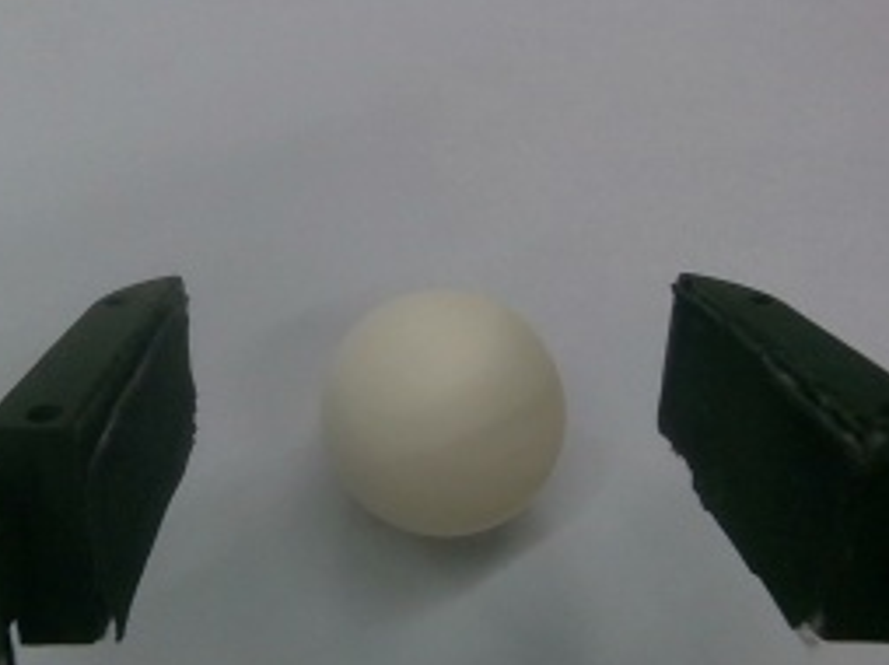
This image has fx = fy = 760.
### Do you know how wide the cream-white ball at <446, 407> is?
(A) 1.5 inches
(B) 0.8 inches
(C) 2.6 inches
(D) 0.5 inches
(A) 1.5 inches

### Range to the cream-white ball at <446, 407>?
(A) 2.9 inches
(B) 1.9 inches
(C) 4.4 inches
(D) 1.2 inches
(C) 4.4 inches

